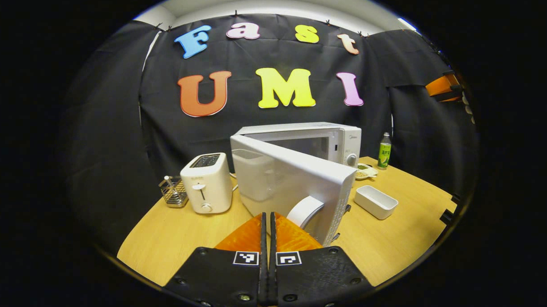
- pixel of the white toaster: [206, 182]
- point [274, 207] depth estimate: 0.215 m
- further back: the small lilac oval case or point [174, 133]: small lilac oval case not visible
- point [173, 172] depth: 0.664 m
